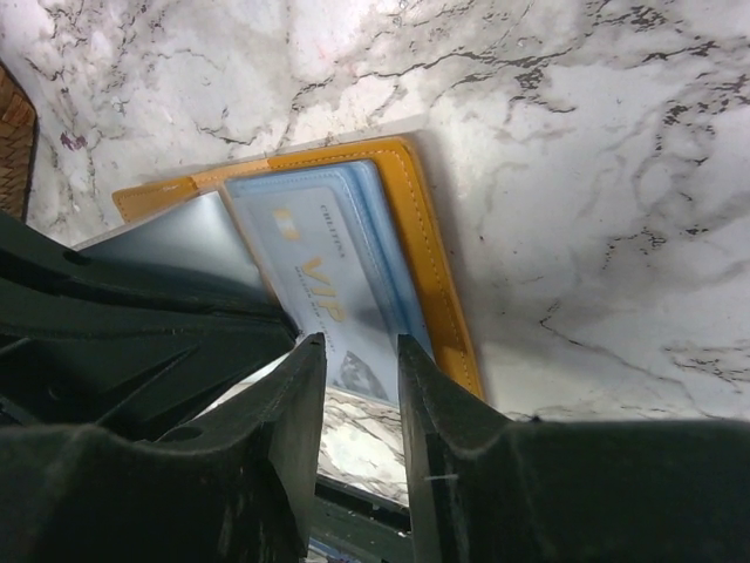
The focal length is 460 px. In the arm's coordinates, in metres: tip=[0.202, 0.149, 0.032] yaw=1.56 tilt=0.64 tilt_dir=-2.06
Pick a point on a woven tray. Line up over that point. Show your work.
Woven tray: pixel (19, 147)
Where the gripper would land: (378, 327)
Offset right in the image ≈ -0.227 m
Offset up in the image ≈ 0.029 m
Image right, in the arm's axes = (cos(yaw), sin(yaw)) = (cos(1.56), sin(1.56)) = (0.011, 1.000)
Image up, in the arm's axes = (-sin(yaw), cos(yaw)) = (-1.000, 0.011)
Move = offset right × image right + offset up × image up = -0.227 × (0.011, 1.000) + 0.029 × (-1.000, 0.011) = (-0.031, -0.227) m
New position = tip + move = (0.202, 0.149) + (-0.031, -0.227) = (0.171, -0.078) m
Distance to move = √((-0.031)² + (-0.227)²) = 0.229 m
Lined up already (within 0.02 m)? 0.229 ≥ 0.02, so no
